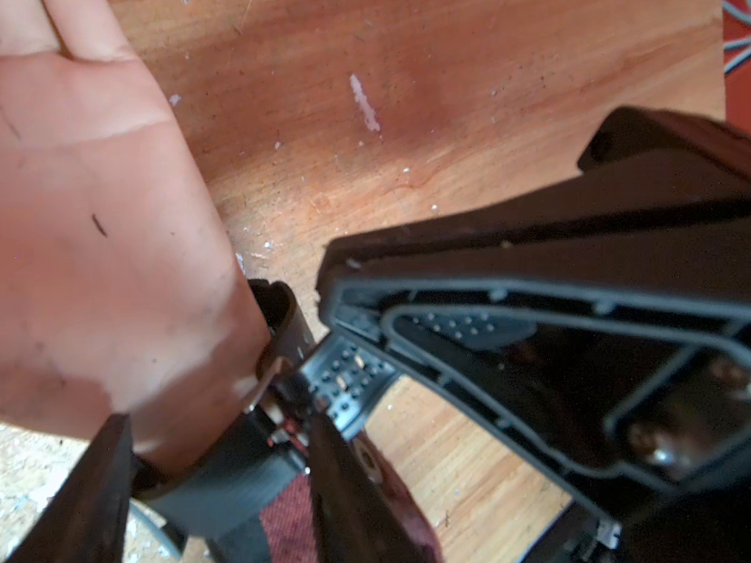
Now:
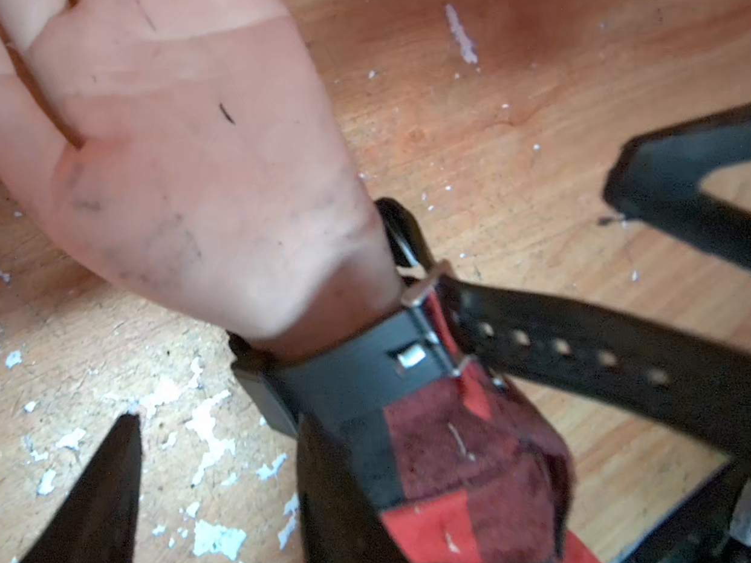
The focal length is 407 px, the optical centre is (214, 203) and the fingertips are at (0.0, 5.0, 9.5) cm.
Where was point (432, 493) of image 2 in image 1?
out of view
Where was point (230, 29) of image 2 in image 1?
[103, 138]
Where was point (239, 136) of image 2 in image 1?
[112, 249]
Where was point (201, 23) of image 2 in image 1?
[71, 131]
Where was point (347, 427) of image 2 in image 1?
[228, 538]
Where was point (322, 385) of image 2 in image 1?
[193, 505]
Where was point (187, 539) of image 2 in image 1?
out of view
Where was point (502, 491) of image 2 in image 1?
out of view
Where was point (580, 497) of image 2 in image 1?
[472, 525]
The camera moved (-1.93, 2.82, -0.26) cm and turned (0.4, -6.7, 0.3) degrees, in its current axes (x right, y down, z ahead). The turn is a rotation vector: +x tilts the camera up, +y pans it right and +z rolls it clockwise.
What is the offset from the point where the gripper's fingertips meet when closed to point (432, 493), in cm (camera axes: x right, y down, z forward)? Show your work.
Match in image 1: out of view, so can't triangulate
Depth: about 10.6 cm
Right of the camera: about 5.7 cm
Down from the camera: about 7.1 cm
From the fingertips = (right, down, depth) - fingertips = (5.7, 7.1, 10.6) - (0.0, 5.0, 9.5) = (5.7, 2.1, 1.1) cm
Between the fingers? no
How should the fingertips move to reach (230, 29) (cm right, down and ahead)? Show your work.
Match in image 1: (103, 138)
Lens distortion: small
Corrected for the turn = (103, 138) rotated by (-0.4, 6.7, -0.3) degrees = (153, 143)
Shift in y = 143 - 29 = 114 px
Pixels from centre = 143 - 203 = -60 px
Depth = (focal length * move down - pixels from centre * move ahead) / shift = (407 * 2.82 - (-60) * (-0.26)) / 114 = (1147.74 - 15.6) / 114 = 1132.14 / 114 = 9.9 cm
Right of the camera: about 0.4 cm
Down from the camera: about -4.0 cm
From the fingertips = (right, down, depth) - fingertips = (0.4, -4.0, 9.9) - (0.0, 5.0, 9.5) = (0.4, -9.0, 0.4) cm
Between the fingers? no
